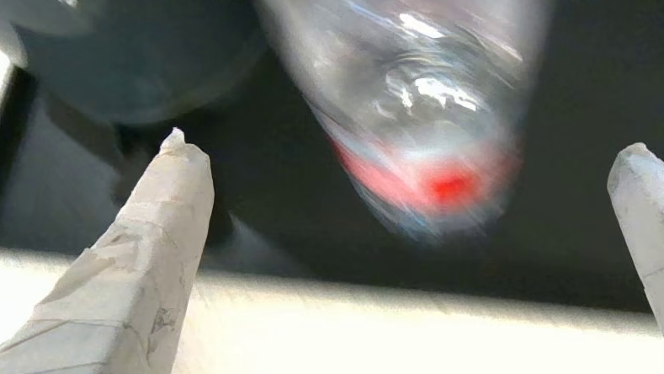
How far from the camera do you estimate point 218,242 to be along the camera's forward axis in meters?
0.268

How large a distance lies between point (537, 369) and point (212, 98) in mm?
198

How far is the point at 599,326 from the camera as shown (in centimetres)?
21.9

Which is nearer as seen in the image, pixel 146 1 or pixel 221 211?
pixel 146 1

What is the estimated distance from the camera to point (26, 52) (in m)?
0.232

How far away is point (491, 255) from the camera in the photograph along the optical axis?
23.6 centimetres

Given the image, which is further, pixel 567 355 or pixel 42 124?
pixel 42 124

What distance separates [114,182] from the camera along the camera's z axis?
0.290 metres

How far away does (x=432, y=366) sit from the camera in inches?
9.03

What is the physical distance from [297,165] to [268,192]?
20 mm

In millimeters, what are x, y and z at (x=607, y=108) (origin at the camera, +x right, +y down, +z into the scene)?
(128, -37, 246)

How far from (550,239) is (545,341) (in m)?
0.044

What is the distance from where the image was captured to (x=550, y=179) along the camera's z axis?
241 millimetres

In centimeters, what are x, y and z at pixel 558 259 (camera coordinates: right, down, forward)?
(9.9, 3.2, 22.9)

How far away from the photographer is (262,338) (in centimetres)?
25.0

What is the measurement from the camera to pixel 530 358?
221 millimetres

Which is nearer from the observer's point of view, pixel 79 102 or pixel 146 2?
pixel 146 2

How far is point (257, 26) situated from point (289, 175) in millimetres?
75

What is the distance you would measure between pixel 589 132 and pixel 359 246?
0.119 metres

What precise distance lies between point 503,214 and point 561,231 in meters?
0.026

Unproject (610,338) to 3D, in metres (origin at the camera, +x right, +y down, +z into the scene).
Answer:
(0.116, 0.063, 0.217)
